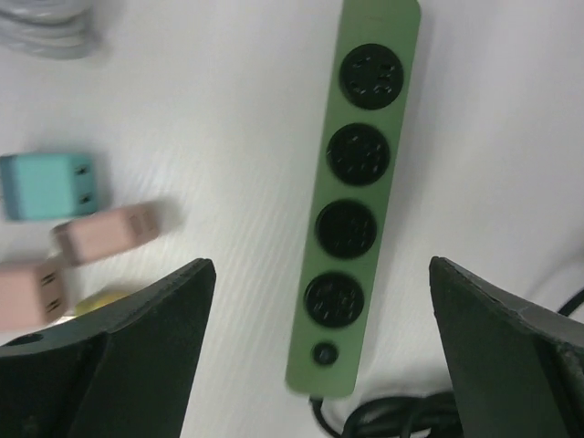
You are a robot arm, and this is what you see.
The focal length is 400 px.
- Suppose the green socket strip is pushed on its right side, camera view. Does it slide toward the pink plug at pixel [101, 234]?
- Yes.
- Going sideways from the left border of the picture to the pink plug, would the path cross the green socket strip's horizontal position?
- No.
- When a scanner sweeps this picture from top to bottom, does it reach the pink plug earlier than the green socket strip?
- No.
